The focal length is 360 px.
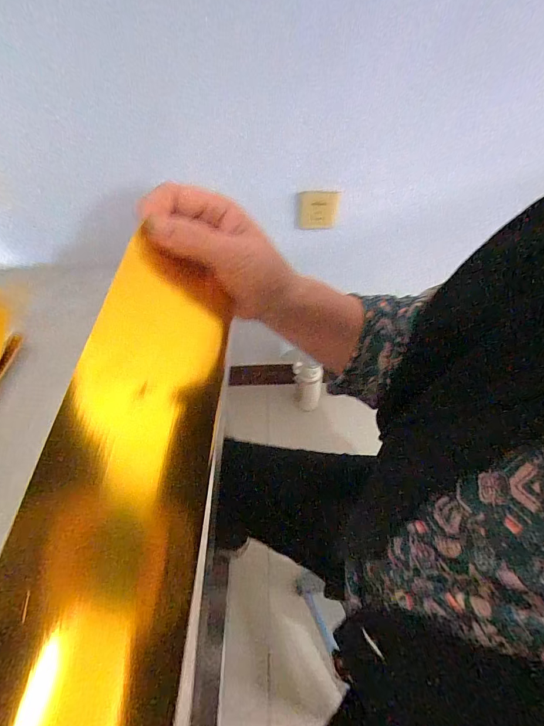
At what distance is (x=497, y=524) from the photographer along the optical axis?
0.660 feet

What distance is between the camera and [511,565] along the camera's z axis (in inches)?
7.36

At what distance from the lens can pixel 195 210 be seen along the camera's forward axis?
9.52 inches

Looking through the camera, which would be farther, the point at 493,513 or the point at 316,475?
the point at 316,475

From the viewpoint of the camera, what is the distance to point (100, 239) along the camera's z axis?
32.37 inches

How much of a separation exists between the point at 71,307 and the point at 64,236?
0.377m

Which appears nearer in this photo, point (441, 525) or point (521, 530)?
point (521, 530)

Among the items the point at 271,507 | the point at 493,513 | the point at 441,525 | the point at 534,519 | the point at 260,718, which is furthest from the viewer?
the point at 260,718

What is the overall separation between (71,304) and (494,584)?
573 mm

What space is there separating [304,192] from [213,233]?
1.895 ft

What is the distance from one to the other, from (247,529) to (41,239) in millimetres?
755

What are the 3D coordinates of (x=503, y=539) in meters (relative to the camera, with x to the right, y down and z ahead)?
(0.126, 0.096, 0.195)

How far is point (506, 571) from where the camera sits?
0.188 m

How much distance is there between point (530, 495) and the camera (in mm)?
191

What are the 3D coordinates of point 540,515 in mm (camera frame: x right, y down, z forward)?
(138, 78, 185)

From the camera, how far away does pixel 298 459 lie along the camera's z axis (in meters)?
0.556

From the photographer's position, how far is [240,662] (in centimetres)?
83.2

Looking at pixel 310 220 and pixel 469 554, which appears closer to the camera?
pixel 469 554

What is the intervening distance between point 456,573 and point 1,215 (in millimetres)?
936

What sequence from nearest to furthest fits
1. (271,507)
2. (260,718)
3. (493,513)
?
(493,513) → (271,507) → (260,718)

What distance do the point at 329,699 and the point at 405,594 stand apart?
852 mm

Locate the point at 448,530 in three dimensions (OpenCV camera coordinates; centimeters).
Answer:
(11.2, 10.7, 22.9)

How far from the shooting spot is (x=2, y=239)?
76.7cm
